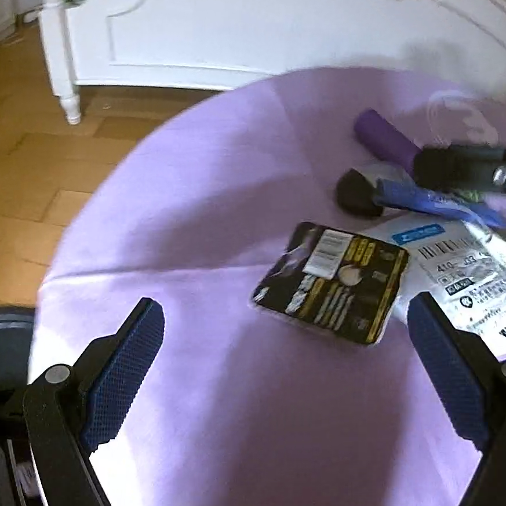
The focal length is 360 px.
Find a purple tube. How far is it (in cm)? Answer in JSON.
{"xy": [378, 137], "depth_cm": 25.0}
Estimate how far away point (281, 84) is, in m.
0.293
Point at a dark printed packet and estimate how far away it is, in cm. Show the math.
Location: (333, 280)
Endpoints: (279, 260), (394, 300)
Size in the image = √((394 − 279)² + (300 − 260)²) = 122 px
Real size ≈ 6.0 cm
Depth = focal length × real size ÷ size in the image = 360 × 6.0 ÷ 122 = 17.7 cm
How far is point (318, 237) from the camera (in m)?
0.190
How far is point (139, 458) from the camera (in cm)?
10.3
